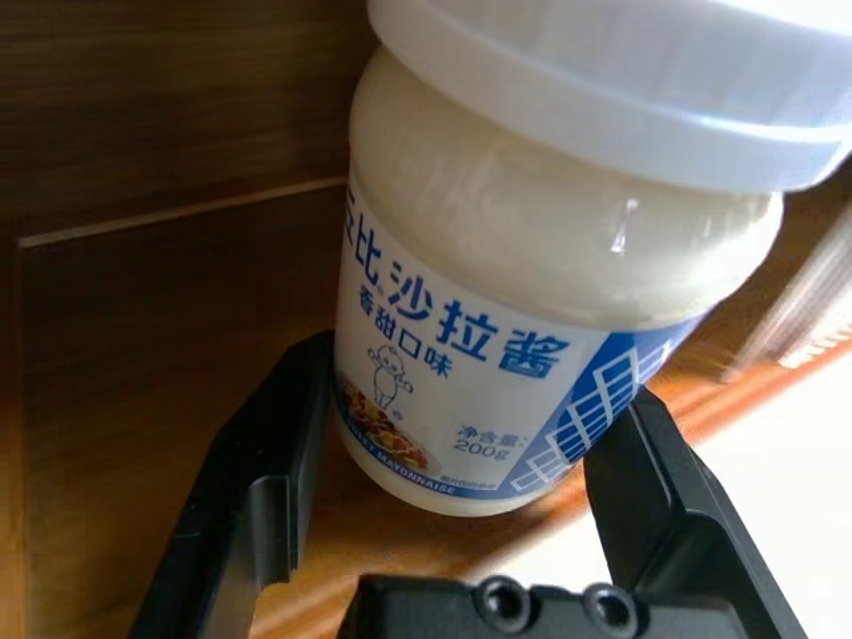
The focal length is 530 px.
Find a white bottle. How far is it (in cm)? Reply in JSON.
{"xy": [575, 165], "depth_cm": 5.4}
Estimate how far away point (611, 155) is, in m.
0.051
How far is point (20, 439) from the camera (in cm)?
11.3
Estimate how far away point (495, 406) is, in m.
0.071
